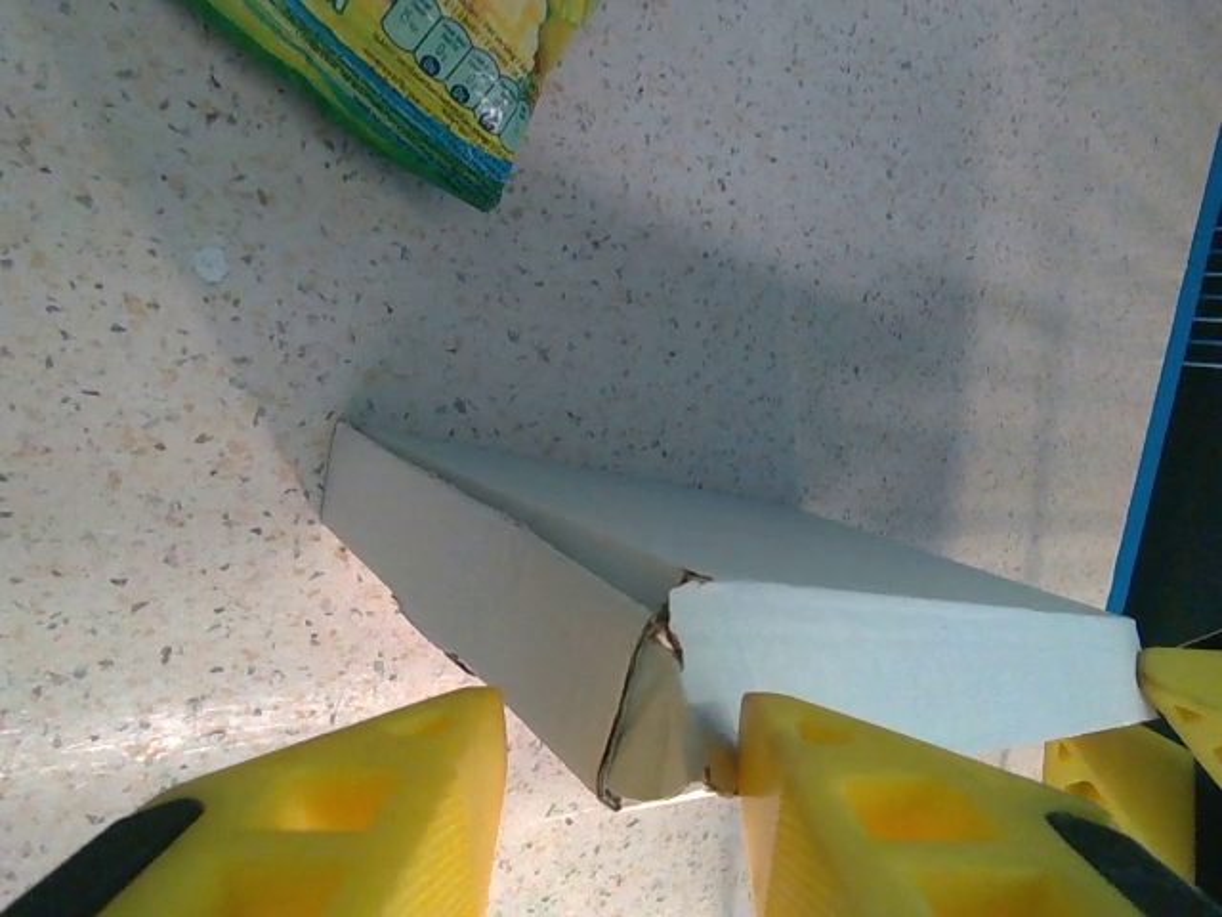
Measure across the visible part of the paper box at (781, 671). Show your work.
Actual size ≈ 16.5 cm
Edge pixels: (400, 600), (1091, 730)
Apparent size = sqrt((1091 - 400)^2 + (730 - 600)^2) = 703 px
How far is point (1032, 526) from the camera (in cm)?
47.1
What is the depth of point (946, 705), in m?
0.138
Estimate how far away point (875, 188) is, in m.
0.312
